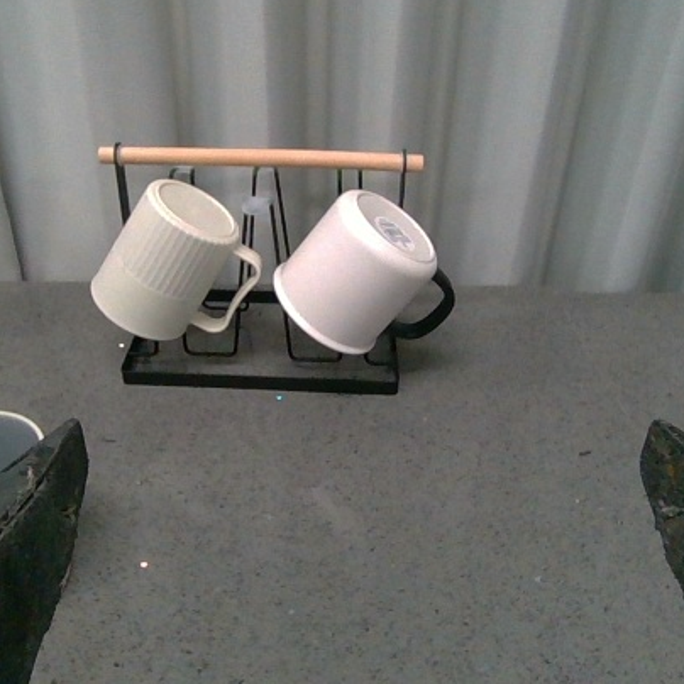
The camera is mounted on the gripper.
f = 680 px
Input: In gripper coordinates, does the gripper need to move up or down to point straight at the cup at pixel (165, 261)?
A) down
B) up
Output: A) down
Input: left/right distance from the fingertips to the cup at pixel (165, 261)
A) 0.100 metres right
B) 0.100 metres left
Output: B) 0.100 metres left
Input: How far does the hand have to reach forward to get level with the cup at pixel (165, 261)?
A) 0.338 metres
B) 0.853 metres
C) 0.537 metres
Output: A) 0.338 metres
